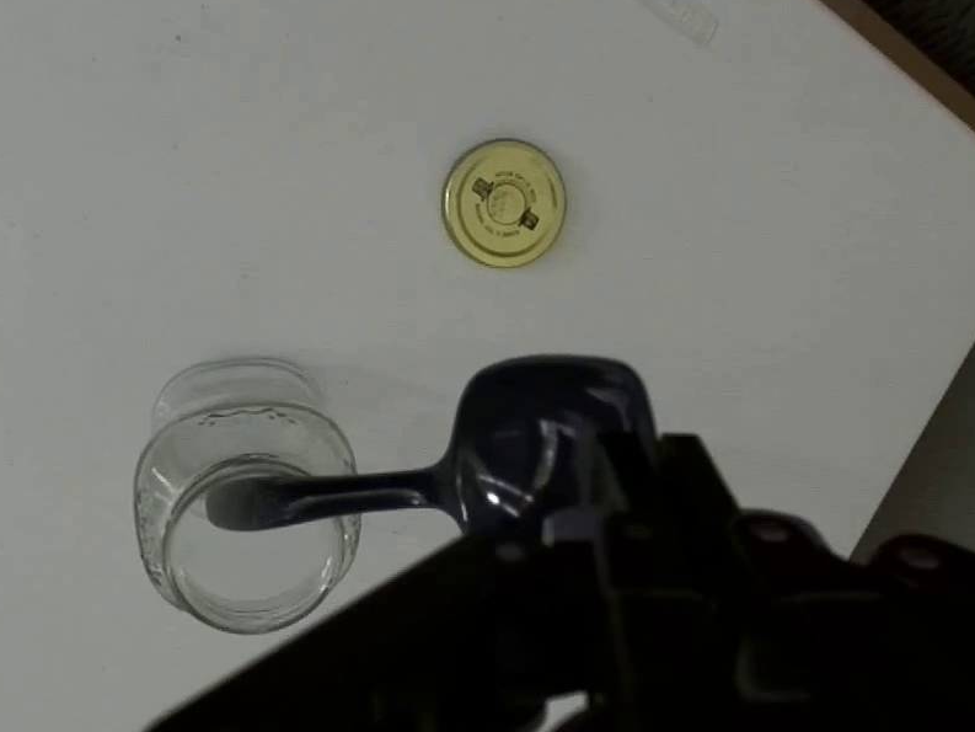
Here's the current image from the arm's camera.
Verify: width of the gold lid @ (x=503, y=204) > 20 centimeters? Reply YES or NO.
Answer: NO
